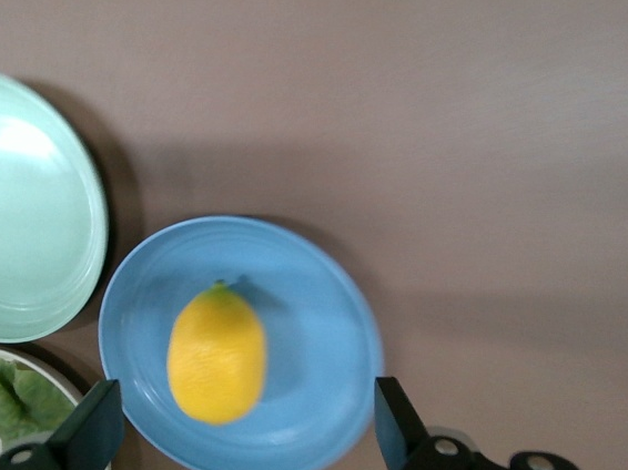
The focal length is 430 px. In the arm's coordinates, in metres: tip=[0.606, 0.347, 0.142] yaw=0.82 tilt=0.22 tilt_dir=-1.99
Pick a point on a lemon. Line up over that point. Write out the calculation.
Lemon: pixel (215, 354)
Spot straight below the gripper: (299, 282)
Error right in the picture ≈ -0.044 m
Error up in the picture ≈ -0.033 m
Picture right, in the arm's axes = (cos(yaw), sin(yaw)) = (cos(0.82), sin(0.82)) = (0.682, 0.731)
Picture up, in the arm's axes = (-sin(yaw), cos(yaw)) = (-0.731, 0.682)
Move = error right × picture right + error up × picture up = -0.044 × (0.682, 0.731) + (-0.033) × (-0.731, 0.682) = (-0.006, -0.055) m
New position = tip + move = (0.606, 0.347) + (-0.006, -0.055) = (0.600, 0.292) m
Distance to move = √((-0.006)² + (-0.055)²) = 0.055 m
Already lined up (within 0.02 m)? 0.055 ≥ 0.02, so no
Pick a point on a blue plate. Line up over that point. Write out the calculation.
Blue plate: pixel (309, 292)
Spot straight below the gripper: (299, 282)
Error right in the picture ≈ 0.006 m
Error up in the picture ≈ -0.007 m
Picture right, in the arm's axes = (cos(yaw), sin(yaw)) = (cos(0.82), sin(0.82)) = (0.682, 0.731)
Picture up, in the arm's axes = (-sin(yaw), cos(yaw)) = (-0.731, 0.682)
Move = error right × picture right + error up × picture up = 0.006 × (0.682, 0.731) + (-0.007) × (-0.731, 0.682) = (0.009, 0.000) m
New position = tip + move = (0.606, 0.347) + (0.009, 0.000) = (0.615, 0.347) m
Distance to move = √(0.009² + 0.000²) = 0.009 m
Already lined up (within 0.02 m)? 0.009 < 0.02, so yes
